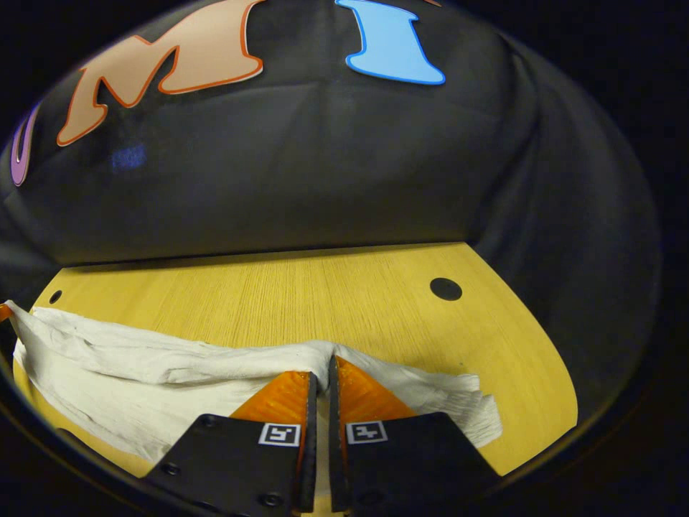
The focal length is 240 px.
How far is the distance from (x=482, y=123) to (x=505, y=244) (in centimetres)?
33.5

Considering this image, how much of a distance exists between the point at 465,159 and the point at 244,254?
0.456 m

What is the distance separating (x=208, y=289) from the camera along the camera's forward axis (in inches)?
12.68

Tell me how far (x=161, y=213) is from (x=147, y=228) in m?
0.051

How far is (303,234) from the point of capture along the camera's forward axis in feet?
1.212

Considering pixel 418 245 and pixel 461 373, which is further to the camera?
pixel 418 245

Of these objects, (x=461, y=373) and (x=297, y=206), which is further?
(x=297, y=206)

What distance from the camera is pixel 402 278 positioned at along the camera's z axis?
370mm

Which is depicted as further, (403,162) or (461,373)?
(403,162)

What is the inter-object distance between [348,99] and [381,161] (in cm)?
11.9

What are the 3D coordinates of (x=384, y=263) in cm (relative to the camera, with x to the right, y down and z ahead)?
(7.1, 1.1, 40.6)

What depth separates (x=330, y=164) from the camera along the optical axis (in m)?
0.304

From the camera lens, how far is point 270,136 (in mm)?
260

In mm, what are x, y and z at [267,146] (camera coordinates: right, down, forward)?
(-100, -174, 267)

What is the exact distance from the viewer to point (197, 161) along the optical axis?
250mm

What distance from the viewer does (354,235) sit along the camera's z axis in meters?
0.393

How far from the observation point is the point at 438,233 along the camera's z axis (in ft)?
1.422
